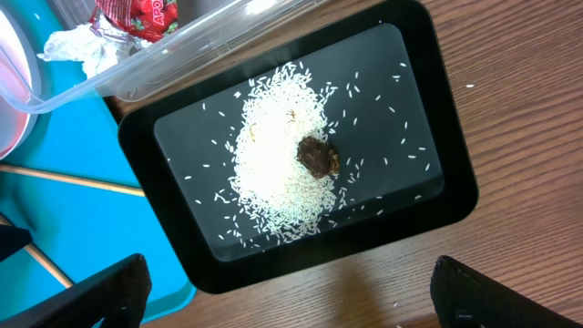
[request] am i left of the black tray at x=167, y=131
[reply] No
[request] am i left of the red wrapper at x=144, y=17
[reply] No
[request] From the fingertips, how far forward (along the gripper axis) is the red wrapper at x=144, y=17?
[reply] 6.7 in
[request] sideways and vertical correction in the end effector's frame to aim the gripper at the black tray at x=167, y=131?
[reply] Left: 4.8 in, down: 0.8 in
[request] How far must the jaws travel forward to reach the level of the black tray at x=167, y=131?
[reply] 8.0 in
